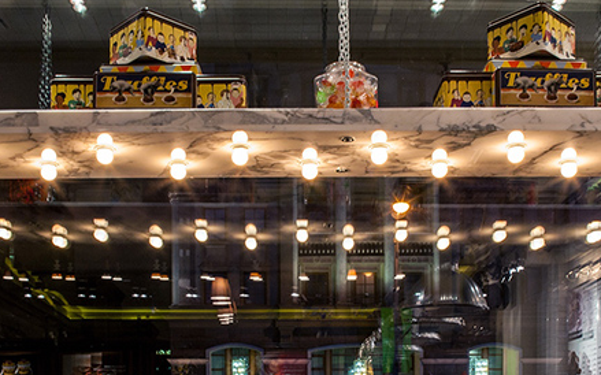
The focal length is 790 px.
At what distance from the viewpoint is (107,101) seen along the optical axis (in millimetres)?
2759

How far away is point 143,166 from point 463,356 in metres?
1.77

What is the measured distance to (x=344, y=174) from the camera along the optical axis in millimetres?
3086

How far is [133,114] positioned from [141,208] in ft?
4.16

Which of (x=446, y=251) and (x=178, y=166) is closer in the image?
(x=178, y=166)

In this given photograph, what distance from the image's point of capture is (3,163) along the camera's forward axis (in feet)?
9.73

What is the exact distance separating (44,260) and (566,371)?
254cm

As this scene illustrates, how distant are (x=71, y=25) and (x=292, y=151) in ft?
5.56

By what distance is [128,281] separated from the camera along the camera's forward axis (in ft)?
12.5

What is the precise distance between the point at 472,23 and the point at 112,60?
1.87 m

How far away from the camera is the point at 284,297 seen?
3.80 meters

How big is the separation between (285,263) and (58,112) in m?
1.51

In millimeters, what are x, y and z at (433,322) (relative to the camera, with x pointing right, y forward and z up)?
(638, 3749, -648)

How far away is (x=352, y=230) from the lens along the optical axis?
3.79 metres

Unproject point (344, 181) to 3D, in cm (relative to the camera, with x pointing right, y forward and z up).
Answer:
(21, 380, 3)

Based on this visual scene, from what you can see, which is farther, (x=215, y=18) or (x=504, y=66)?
(x=215, y=18)

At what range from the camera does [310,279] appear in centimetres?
379

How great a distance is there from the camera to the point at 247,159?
2.78 m

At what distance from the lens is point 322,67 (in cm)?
387

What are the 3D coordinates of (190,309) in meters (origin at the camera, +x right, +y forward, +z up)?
(-0.52, 3.80, -0.59)

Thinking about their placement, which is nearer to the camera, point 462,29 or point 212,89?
point 212,89
